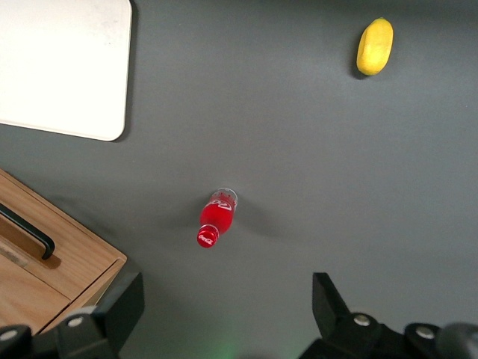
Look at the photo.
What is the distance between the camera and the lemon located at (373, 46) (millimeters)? The depth is 465 mm.
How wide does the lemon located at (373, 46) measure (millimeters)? 53 mm wide.
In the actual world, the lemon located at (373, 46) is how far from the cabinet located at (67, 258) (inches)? Estimated: 25.2 in.
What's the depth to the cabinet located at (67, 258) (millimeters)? Somewhere near 513 mm.
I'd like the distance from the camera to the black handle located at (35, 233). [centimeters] 47.3 cm or so.
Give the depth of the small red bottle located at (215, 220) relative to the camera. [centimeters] It's 44.0 cm away.
